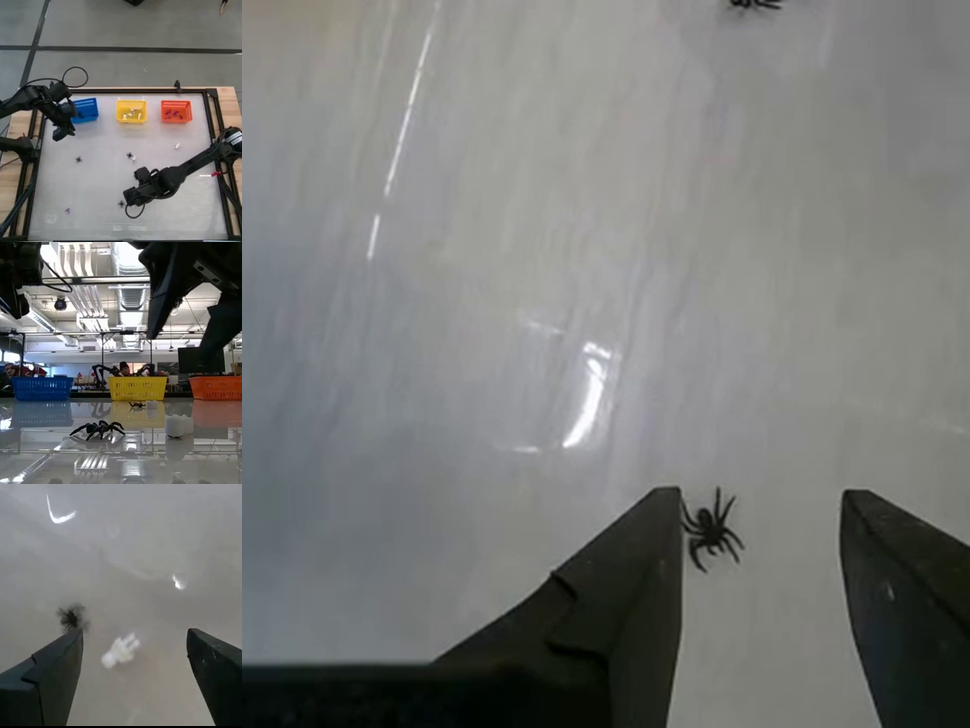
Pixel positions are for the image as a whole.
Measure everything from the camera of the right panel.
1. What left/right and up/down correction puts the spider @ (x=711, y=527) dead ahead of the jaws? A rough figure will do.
Left: 1 cm, down: 10 cm.
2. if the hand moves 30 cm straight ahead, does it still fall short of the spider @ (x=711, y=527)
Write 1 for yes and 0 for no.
0
